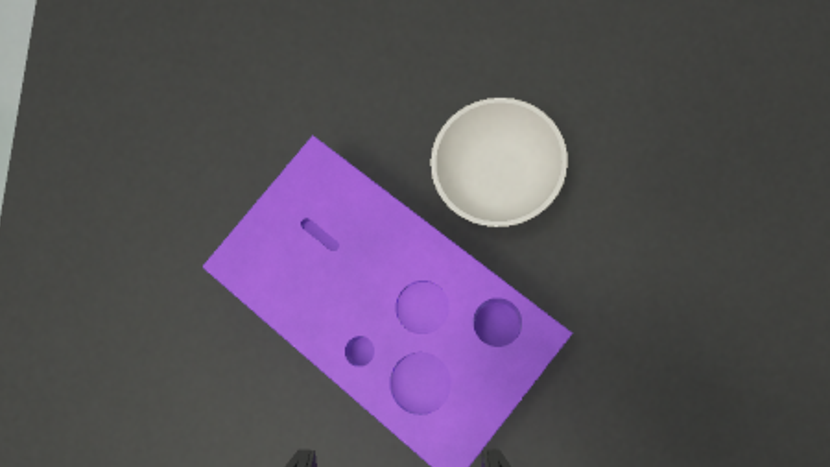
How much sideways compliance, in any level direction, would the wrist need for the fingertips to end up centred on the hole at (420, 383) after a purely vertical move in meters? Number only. 0.020
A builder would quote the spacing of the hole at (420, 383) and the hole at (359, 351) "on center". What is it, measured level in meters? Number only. 0.038
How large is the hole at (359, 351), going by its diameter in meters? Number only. 0.017
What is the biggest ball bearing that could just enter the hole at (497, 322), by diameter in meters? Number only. 0.027
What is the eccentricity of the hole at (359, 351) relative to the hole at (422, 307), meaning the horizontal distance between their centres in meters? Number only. 0.043
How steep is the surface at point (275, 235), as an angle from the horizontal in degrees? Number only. 0
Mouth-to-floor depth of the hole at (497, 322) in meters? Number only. 0.024
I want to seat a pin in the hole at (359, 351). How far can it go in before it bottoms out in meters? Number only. 0.014
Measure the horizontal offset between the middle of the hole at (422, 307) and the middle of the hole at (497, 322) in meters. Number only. 0.042
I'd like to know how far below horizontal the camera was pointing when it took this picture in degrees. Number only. 74
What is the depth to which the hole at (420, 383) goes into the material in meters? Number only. 0.007
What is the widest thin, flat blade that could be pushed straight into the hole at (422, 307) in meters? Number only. 0.030
